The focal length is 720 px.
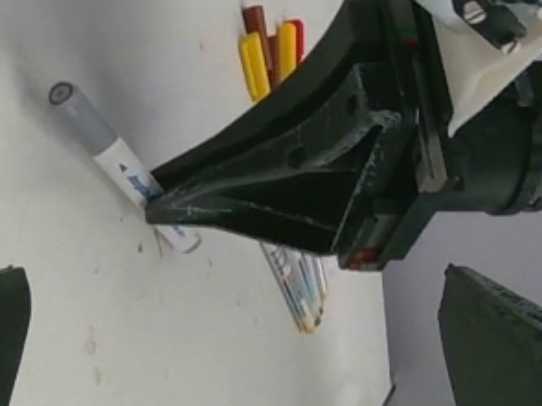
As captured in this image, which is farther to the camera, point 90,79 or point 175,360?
point 175,360

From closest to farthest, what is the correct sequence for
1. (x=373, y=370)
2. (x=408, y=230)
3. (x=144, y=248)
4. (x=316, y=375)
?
(x=408, y=230) → (x=144, y=248) → (x=316, y=375) → (x=373, y=370)

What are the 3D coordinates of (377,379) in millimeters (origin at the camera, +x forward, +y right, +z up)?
(732, 106, -177)

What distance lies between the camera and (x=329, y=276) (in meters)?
0.59

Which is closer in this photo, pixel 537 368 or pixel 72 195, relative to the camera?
pixel 537 368

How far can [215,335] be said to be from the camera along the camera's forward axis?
0.38 meters

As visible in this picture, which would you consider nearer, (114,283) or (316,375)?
(114,283)

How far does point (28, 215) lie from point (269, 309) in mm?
239

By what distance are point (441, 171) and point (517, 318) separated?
11.3 cm

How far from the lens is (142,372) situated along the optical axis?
30.5cm

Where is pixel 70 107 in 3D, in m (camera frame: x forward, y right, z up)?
(0.247, -0.070, 0.033)

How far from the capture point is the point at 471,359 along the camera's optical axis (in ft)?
0.43

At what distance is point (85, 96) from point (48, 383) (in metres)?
0.11

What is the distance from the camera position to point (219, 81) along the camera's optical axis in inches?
15.90

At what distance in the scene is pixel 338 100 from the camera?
238mm

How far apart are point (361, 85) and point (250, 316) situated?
229 mm

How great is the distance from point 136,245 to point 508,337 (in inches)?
8.49

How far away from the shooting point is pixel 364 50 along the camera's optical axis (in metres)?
0.24

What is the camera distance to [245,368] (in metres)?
0.41

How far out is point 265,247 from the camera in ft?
1.48

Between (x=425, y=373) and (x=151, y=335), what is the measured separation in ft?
1.89

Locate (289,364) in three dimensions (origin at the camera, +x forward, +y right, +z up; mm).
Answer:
(483, 12, -108)

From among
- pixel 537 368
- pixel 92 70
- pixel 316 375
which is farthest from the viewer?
pixel 316 375
